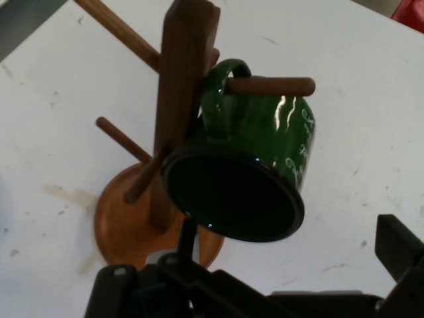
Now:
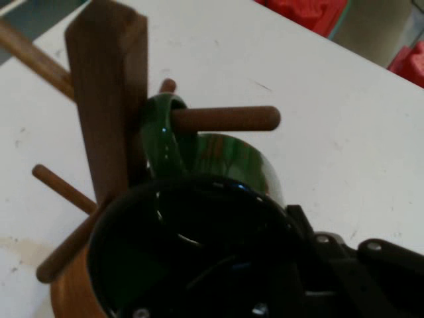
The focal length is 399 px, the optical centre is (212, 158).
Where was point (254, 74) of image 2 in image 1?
[260, 29]
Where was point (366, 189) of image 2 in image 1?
[367, 132]
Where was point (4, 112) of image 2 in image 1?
[36, 78]
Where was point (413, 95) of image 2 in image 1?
[414, 41]
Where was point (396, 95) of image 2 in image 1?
[397, 42]
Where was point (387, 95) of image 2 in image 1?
[388, 43]
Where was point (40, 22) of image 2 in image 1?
out of view
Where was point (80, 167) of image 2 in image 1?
hidden
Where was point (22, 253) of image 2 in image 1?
[66, 198]
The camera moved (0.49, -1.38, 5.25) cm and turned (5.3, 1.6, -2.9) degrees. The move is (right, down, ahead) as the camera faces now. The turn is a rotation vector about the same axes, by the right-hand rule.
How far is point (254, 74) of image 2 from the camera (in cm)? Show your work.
Same point in image 1: (260, 29)
Lens distortion: small
Without the rotation = (260, 29) rotated by (-5.3, -1.6, 2.9) degrees = (253, 71)
Shift in y = 71 − 74 = -3 px, too small to triangulate
Estimated depth ≈ 59.1 cm
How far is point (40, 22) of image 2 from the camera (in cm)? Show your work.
Same point in image 1: out of view, so can't triangulate
Estimated depth ≈ 58.2 cm
